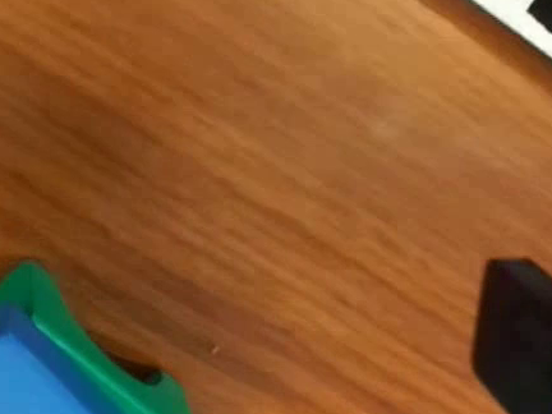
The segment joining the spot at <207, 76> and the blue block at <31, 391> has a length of eight centimetres.
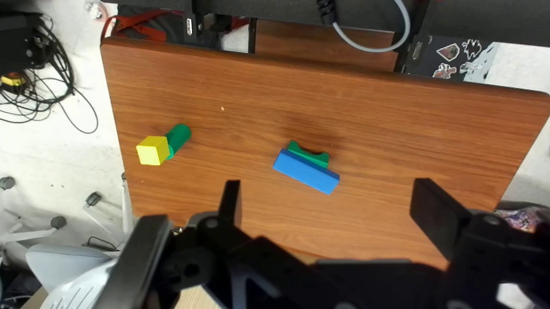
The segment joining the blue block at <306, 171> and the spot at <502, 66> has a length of ninety-nine centimetres.
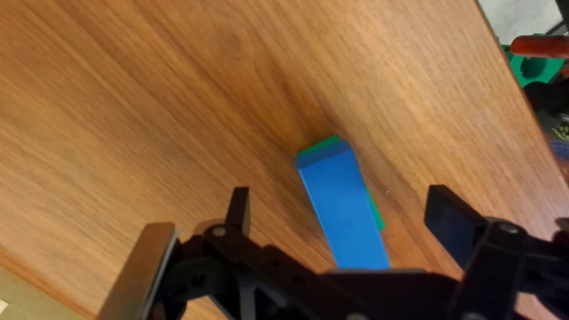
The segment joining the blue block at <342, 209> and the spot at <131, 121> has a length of thirteen centimetres.
